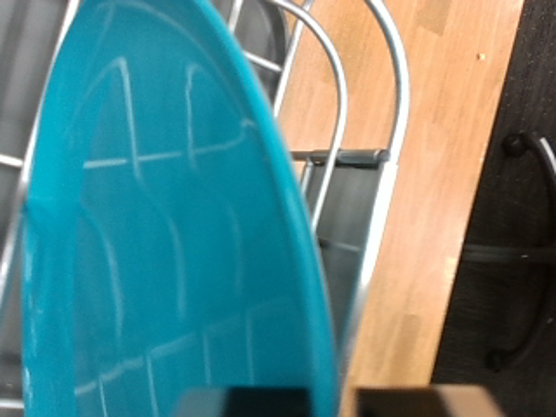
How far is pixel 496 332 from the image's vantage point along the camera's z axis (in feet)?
4.860

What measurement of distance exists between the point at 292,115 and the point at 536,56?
1.398 meters

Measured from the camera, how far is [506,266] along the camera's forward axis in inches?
58.12

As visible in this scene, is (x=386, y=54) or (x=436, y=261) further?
(x=436, y=261)

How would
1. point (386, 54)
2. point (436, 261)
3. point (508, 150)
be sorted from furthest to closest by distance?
1. point (508, 150)
2. point (436, 261)
3. point (386, 54)

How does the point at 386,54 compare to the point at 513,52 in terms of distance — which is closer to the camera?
the point at 386,54

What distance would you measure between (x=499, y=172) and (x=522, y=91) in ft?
0.772

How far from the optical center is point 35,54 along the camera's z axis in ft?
0.715

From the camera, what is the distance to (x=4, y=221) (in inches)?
8.56

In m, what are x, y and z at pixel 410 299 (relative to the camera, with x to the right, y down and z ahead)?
(0.084, 0.063, 0.361)

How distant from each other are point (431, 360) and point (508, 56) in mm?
223

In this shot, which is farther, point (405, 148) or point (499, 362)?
point (499, 362)

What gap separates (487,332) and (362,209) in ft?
4.618

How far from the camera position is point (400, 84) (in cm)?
19.1

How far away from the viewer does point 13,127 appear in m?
0.216

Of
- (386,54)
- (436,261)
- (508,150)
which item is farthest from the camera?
(508,150)

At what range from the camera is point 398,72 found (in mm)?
190

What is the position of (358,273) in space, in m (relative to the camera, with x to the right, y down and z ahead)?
(0.026, 0.024, 0.192)

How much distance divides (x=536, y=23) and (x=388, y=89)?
4.456 ft

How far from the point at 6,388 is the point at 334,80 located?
0.755ft

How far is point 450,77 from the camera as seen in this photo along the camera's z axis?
1.180 ft

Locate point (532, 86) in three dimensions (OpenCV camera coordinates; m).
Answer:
(0.676, -0.335, 1.475)

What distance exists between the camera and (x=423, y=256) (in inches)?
14.29
